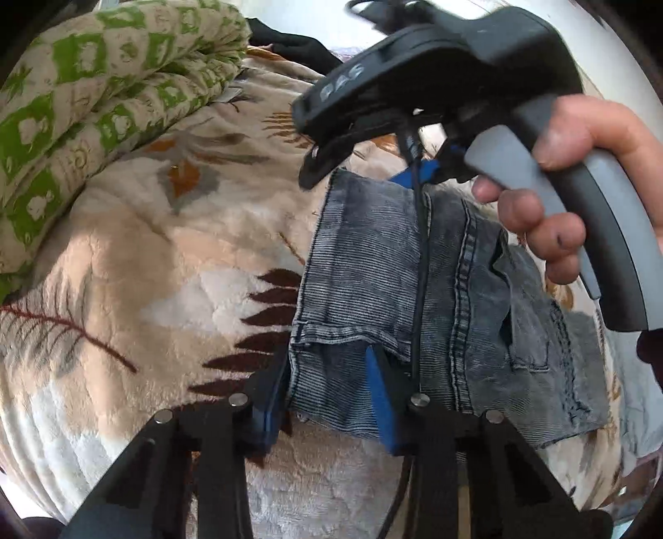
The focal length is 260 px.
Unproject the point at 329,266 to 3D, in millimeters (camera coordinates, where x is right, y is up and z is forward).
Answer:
(1, 9, 131)

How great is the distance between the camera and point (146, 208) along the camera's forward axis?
0.408 ft

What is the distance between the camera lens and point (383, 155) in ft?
1.003

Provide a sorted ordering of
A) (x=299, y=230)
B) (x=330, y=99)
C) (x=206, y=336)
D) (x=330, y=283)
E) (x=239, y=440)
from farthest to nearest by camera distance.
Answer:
(x=299, y=230)
(x=330, y=283)
(x=206, y=336)
(x=330, y=99)
(x=239, y=440)

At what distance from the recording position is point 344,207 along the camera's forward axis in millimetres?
143

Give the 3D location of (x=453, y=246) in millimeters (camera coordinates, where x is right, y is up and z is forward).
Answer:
(79, 24, 144)

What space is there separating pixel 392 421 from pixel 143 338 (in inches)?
4.18

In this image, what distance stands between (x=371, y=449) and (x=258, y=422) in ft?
0.232

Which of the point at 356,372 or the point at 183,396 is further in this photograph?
the point at 356,372

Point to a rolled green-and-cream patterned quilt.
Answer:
[83,116]

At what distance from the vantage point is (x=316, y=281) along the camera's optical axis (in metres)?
0.127

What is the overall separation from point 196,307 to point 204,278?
0.017m

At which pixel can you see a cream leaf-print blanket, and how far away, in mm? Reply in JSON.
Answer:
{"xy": [166, 257], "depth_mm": 118}

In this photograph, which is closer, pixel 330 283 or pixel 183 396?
pixel 183 396

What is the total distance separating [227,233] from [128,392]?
0.345 ft

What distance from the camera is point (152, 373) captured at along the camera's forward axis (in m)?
0.086

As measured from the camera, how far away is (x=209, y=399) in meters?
0.093

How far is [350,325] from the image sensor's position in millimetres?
118

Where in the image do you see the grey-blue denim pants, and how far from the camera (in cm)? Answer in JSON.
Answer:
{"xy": [435, 299], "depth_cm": 13.6}

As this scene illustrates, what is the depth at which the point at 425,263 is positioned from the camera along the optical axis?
13.4 centimetres
